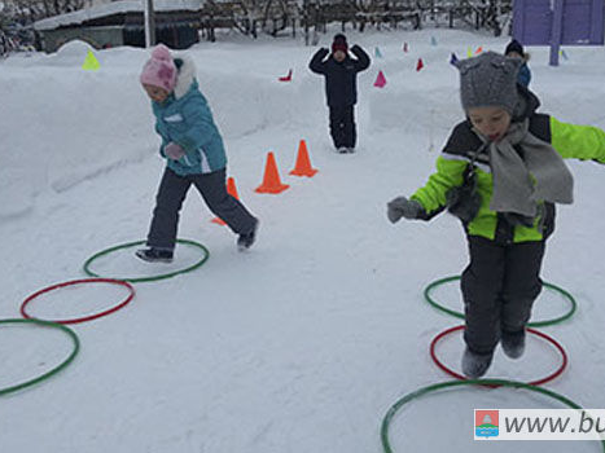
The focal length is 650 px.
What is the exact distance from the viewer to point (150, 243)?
17.5 ft

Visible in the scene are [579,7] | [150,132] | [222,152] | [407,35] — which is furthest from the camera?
[407,35]

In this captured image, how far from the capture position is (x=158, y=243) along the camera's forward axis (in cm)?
533

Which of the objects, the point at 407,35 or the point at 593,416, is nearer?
the point at 593,416

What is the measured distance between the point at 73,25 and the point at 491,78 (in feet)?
89.2

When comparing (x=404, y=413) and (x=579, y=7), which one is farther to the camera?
(x=579, y=7)

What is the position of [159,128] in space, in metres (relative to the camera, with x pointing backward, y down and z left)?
(-5.12, -0.77, 1.11)

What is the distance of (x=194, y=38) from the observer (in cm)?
2696

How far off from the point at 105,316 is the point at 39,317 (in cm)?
47

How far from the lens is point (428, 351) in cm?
390

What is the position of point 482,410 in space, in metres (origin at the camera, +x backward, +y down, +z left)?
(-3.27, 0.92, -0.90)

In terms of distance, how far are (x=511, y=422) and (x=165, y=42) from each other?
83.2 feet

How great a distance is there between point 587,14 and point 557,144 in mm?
11907

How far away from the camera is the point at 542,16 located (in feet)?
44.9

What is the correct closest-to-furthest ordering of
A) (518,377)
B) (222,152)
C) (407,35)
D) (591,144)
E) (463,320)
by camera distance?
(591,144) → (518,377) → (463,320) → (222,152) → (407,35)

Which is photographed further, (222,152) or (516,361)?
(222,152)

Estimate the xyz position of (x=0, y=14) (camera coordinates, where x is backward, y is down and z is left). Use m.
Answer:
(-29.19, -9.43, 13.44)

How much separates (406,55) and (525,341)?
55.1ft

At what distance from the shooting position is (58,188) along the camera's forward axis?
737 centimetres

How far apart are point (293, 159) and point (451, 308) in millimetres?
5162

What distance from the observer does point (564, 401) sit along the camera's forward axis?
10.5 ft

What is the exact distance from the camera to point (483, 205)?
3.11 m

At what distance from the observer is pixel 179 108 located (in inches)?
195
